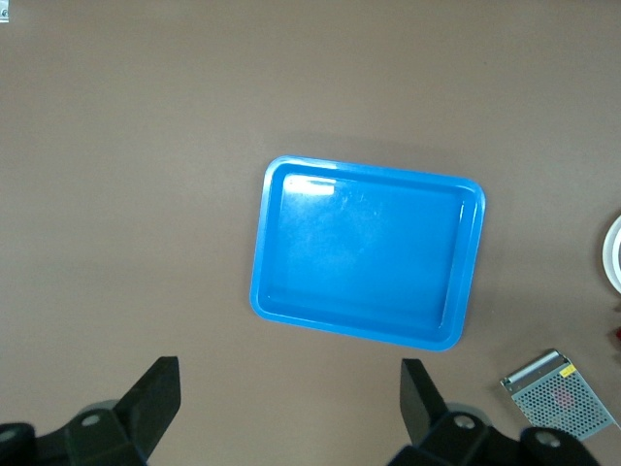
Does the blue tray @ <267, 244> lie beyond 970 mm of the camera? Reply YES or NO. Answer: NO
how far away is the point at <357, 398> from the camera in this shot
(Unit: mm) Answer: 626 mm
Camera distance of the point at <23, 377>? (Unit: mm) Answer: 709 mm
Find out if the point at <316, 315> is farther than 1000 mm from the camera
Reply YES or NO. Answer: NO
